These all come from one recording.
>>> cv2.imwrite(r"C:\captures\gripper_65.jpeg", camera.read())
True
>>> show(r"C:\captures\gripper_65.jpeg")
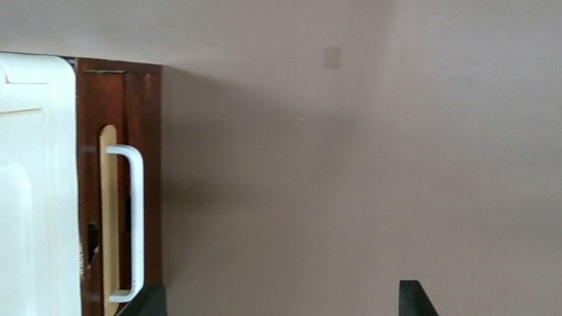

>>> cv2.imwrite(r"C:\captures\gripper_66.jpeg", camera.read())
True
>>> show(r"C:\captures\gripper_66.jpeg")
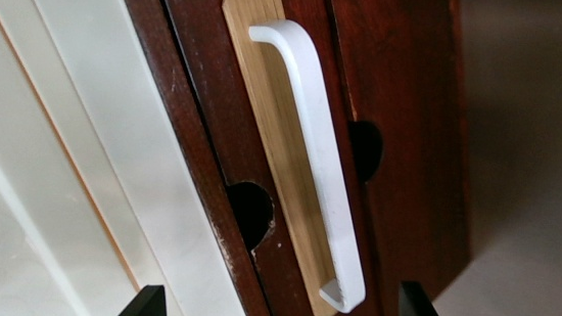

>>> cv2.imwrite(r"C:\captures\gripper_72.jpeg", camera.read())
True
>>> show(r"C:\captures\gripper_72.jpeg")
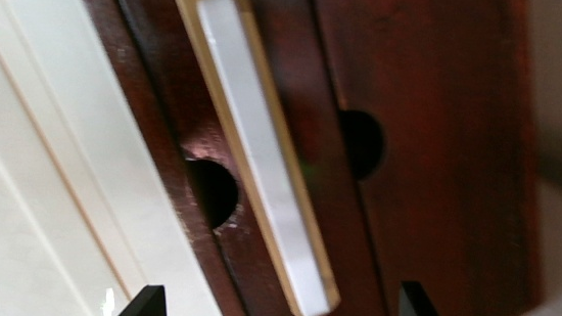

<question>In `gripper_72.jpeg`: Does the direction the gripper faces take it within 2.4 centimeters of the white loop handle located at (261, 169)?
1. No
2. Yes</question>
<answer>1</answer>
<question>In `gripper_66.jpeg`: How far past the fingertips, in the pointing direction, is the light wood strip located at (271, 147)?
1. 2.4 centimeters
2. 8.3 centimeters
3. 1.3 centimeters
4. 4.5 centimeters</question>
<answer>4</answer>
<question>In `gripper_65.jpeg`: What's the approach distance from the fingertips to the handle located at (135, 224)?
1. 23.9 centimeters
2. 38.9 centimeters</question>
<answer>1</answer>
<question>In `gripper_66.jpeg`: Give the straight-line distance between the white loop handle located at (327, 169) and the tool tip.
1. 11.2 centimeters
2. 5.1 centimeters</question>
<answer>2</answer>
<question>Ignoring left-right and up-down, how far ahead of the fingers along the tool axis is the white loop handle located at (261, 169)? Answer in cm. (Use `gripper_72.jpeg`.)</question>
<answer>1.6 centimeters</answer>
